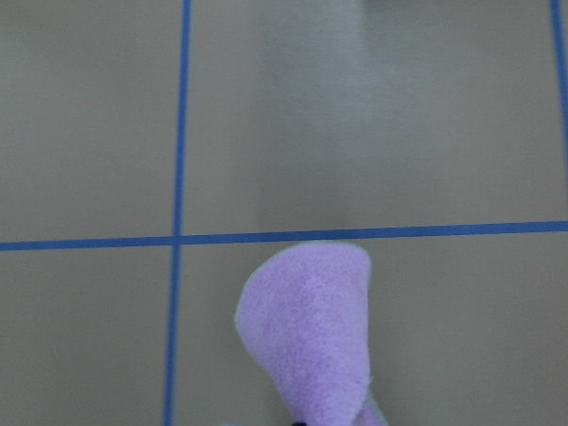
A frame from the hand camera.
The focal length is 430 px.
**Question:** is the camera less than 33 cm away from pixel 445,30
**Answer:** no

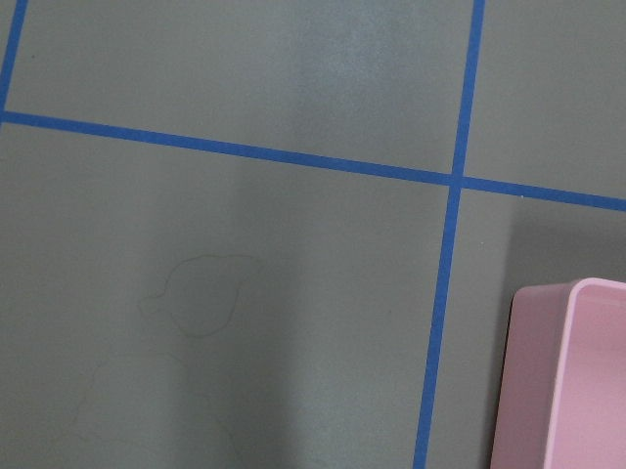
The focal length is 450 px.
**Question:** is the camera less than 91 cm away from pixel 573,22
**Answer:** yes

